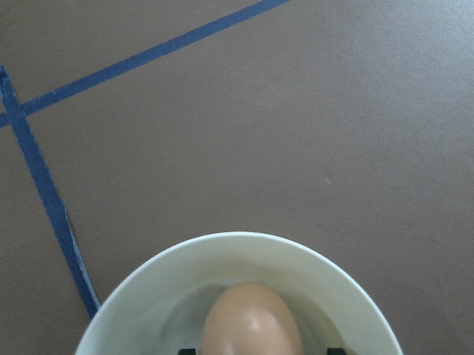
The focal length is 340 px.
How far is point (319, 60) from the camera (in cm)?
23.6
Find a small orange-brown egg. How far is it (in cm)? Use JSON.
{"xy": [251, 322], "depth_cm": 14.5}
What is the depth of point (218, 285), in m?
0.170
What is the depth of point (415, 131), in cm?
21.6
